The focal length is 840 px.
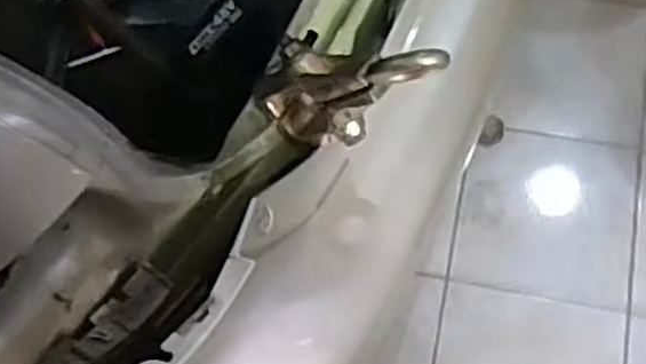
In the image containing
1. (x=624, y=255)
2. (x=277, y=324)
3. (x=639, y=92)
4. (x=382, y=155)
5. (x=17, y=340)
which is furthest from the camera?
(x=639, y=92)

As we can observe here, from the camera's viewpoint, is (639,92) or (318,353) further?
(639,92)

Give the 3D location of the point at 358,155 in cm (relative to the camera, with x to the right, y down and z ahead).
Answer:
(3.5, -2.7, 84.2)

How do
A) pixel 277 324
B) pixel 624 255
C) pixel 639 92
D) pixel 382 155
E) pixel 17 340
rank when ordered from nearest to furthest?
pixel 17 340
pixel 277 324
pixel 382 155
pixel 624 255
pixel 639 92

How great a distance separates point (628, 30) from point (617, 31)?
22 millimetres

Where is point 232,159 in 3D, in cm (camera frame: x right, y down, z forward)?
(-8.4, -2.1, 78.7)

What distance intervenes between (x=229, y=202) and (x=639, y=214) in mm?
1012

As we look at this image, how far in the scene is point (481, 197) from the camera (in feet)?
5.138

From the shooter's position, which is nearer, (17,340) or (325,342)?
(17,340)

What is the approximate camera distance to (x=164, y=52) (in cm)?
109.7

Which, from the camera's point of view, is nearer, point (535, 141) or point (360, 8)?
point (360, 8)

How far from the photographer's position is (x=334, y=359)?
0.805m

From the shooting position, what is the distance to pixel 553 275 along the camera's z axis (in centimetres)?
149.8

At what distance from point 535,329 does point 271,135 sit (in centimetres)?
82.0

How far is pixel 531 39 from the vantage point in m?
1.728

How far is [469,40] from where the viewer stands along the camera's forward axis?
96.8cm

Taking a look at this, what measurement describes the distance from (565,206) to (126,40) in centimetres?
86.8

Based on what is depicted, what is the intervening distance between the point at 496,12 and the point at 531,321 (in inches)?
25.48

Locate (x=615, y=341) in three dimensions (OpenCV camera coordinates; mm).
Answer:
(507, 276, 1441)

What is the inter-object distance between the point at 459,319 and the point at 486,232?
172 millimetres

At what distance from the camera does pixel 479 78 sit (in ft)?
3.262

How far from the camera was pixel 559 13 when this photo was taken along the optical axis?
1764 mm

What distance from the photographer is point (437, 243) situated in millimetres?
1536
